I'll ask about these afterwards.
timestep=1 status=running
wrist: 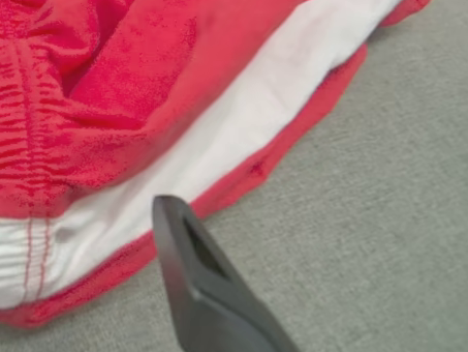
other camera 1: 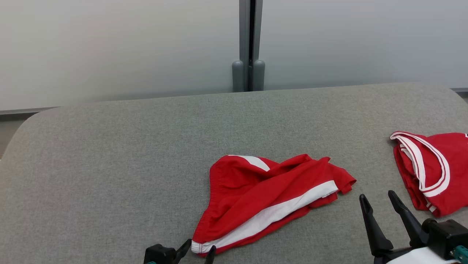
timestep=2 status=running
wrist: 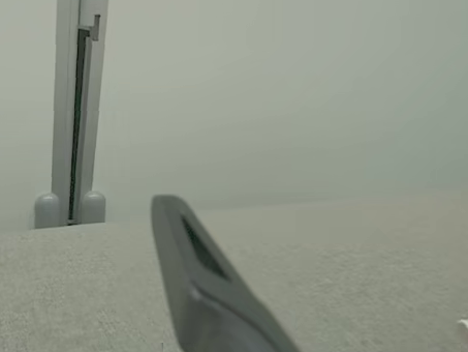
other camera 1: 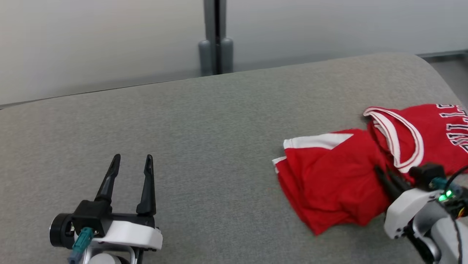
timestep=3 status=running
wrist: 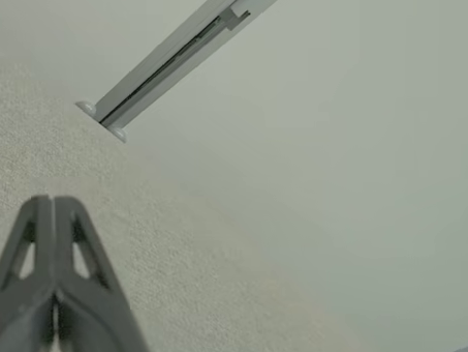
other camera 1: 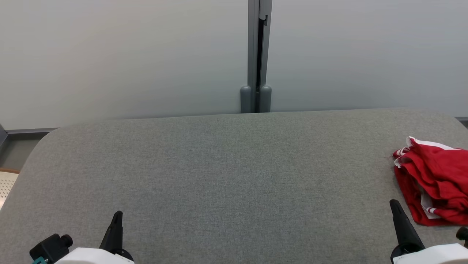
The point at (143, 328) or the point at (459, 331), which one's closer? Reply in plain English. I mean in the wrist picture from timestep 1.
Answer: Going with the point at (143, 328).
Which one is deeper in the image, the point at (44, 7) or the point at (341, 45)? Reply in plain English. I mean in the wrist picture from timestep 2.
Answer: The point at (341, 45) is more distant.
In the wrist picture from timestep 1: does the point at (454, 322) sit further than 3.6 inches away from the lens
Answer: yes
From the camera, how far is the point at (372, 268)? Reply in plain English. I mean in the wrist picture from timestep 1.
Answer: About 8.2 inches.
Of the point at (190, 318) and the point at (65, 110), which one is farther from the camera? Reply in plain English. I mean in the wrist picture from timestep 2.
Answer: The farther one is the point at (65, 110).
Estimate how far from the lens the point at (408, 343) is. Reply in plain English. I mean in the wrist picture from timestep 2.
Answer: Roughly 14.1 inches from the viewpoint.
